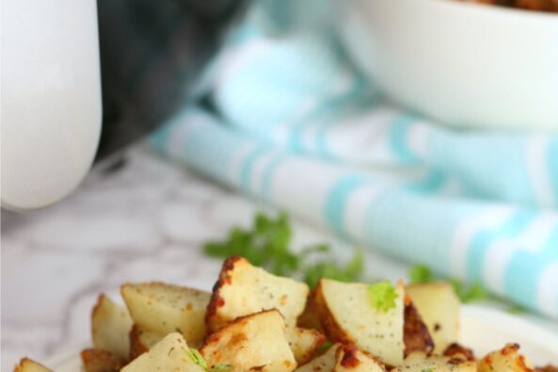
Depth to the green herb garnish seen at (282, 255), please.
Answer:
about 63.4 cm
